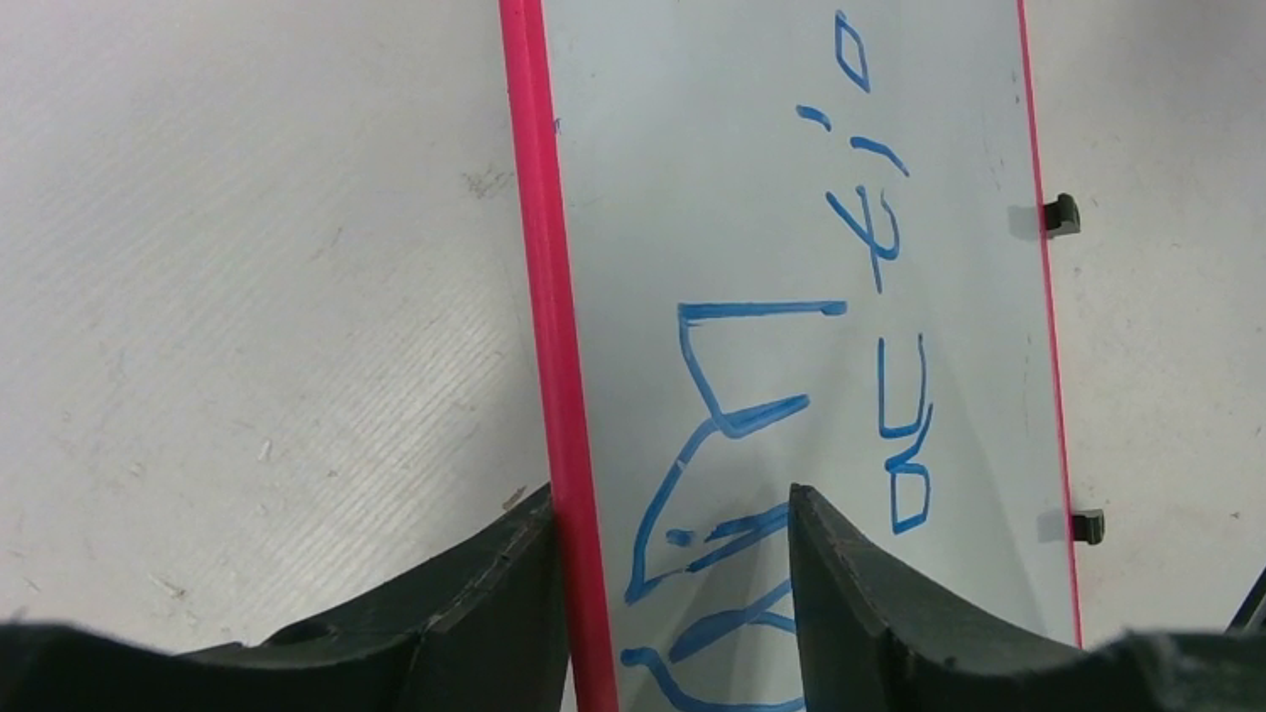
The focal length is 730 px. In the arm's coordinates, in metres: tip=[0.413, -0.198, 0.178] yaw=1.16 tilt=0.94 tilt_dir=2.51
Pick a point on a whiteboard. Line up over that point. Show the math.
Whiteboard: at (790, 207)
Where the gripper would land: (675, 495)
Gap right in the picture ~ 0.035 m
Gap up in the picture ~ 0.072 m
Picture right, in the arm's axes = (cos(yaw), sin(yaw)) = (cos(1.16), sin(1.16)) = (0.399, 0.917)
Picture up, in the arm's axes = (-sin(yaw), cos(yaw)) = (-0.917, 0.399)
Move = gap right * picture right + gap up * picture up = 0.035 * (0.399, 0.917) + 0.072 * (-0.917, 0.399) = (-0.052, 0.061) m
Goal = tip + move = (0.413, -0.198) + (-0.052, 0.061) = (0.361, -0.137) m
Distance to move = sqrt((-0.052)**2 + 0.061**2) = 0.080 m
Lined up to begin with (within 0.02 m)? 0.080 >= 0.02, so no
